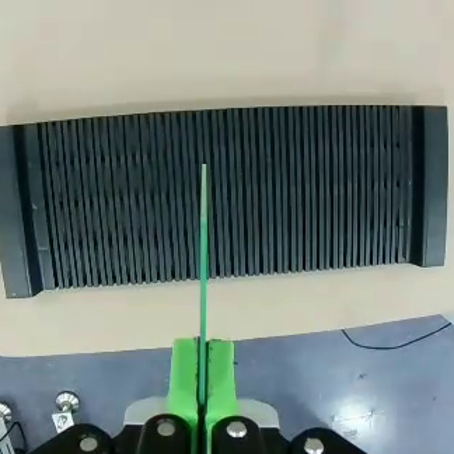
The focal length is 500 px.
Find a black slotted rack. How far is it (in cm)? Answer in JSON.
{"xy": [97, 199], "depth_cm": 50.9}
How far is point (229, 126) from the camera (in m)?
0.500
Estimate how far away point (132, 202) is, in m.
0.512
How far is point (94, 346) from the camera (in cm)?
56.7
